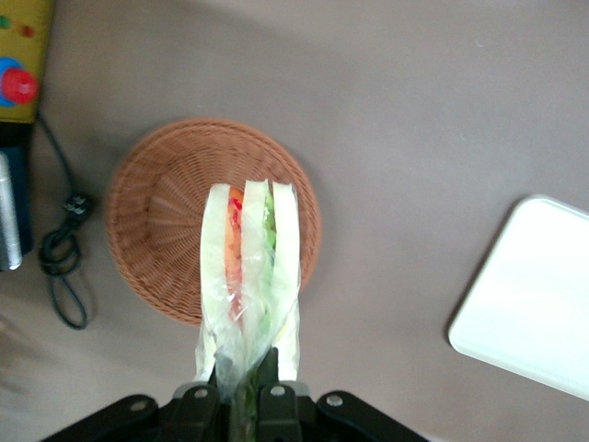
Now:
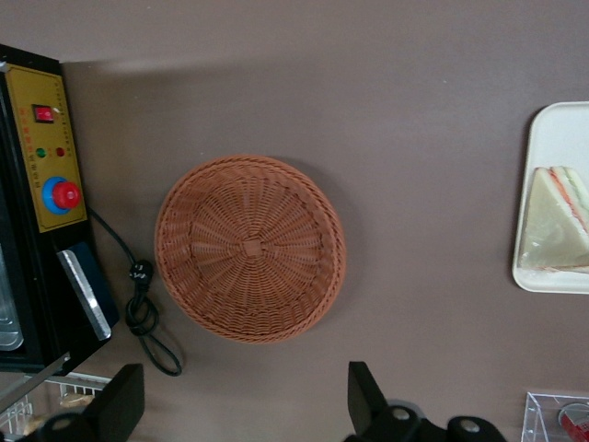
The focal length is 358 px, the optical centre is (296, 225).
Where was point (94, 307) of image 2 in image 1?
[9, 229]
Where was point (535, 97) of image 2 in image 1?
[528, 184]
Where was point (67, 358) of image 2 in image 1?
out of view
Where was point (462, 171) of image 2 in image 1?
[444, 225]
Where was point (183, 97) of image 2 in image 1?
[202, 37]
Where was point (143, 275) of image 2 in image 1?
[80, 211]
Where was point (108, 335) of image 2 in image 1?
[15, 266]
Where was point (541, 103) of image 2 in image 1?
[530, 190]
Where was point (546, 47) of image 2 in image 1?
[553, 145]
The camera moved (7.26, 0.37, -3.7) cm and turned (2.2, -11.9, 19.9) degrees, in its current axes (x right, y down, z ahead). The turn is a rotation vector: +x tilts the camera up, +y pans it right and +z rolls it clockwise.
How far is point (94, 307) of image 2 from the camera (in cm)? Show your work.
Same point in image 1: (9, 229)
Lens distortion: small
Without the rotation = (9, 229) rotated by (-2.2, 11.9, -19.9) degrees = (130, 315)
Parallax in x = 130 - 94 = 36 px
Pixels from centre = 130 - 296 = -166 px
Depth = (focal length * move right - pixels from centre * move ahead) / parallax = (358 * 7.26 - (-166) * (-3.7)) / 36 = (2599.08 - 614.2) / 36 = 1984.88 / 36 = 55.1 cm
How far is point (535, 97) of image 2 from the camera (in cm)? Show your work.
Same point in image 1: (528, 184)
Lens distortion: small
Without the rotation = (528, 184) rotated by (-2.2, 11.9, -19.9) degrees = (615, 89)
Parallax in x = 615 - 535 = 80 px
Pixels from centre = 615 - 296 = 319 px
Depth = (focal length * move right - pixels from centre * move ahead) / parallax = (358 * 7.26 - 319 * (-3.7)) / 80 = (2599.08 - (-1180.3)) / 80 = 3779.38 / 80 = 47.2 cm
